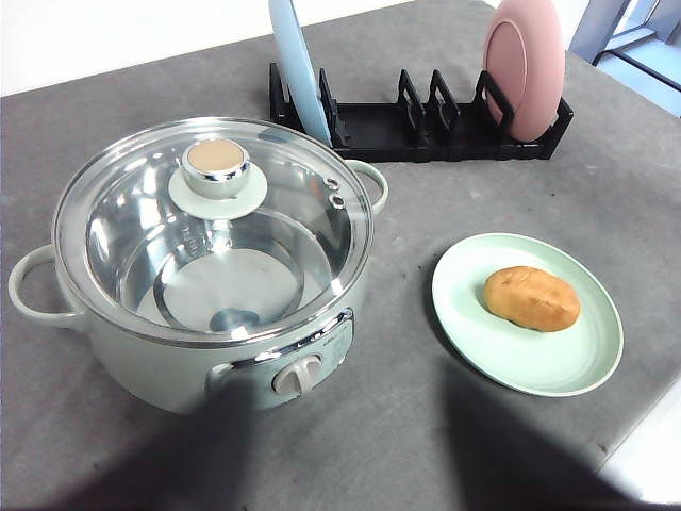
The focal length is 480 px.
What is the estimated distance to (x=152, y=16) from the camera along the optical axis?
28.32 inches

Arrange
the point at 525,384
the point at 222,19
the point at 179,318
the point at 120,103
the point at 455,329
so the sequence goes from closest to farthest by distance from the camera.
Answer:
the point at 179,318
the point at 525,384
the point at 455,329
the point at 120,103
the point at 222,19

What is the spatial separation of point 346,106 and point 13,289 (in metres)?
0.505

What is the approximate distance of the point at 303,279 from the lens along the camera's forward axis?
0.487 metres

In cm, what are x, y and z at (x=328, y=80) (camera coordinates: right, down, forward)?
(-4.3, -28.6, 79.3)

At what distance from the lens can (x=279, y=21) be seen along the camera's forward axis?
1.691 feet

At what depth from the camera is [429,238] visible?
1.940 feet

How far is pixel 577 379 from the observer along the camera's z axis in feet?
1.559

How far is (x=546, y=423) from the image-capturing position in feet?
1.485

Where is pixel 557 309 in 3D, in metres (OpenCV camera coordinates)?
(0.202, 0.054, 0.484)

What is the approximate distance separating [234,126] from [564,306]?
14.48 inches

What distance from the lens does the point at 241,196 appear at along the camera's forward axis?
35.5 centimetres

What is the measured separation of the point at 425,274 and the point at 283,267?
0.166 meters

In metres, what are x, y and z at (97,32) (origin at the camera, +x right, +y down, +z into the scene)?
(-0.363, -0.315, 0.687)

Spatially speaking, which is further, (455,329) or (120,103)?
(120,103)

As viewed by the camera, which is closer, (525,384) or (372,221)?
(372,221)

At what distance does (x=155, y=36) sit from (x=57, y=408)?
1.881 ft

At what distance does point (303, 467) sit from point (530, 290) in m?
0.276

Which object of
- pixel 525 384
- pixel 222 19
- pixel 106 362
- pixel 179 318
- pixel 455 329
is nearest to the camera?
pixel 106 362

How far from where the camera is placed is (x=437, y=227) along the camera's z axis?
0.606 m

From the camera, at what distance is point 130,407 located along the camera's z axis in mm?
419

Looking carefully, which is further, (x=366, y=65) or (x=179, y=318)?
(x=366, y=65)

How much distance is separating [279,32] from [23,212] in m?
0.346
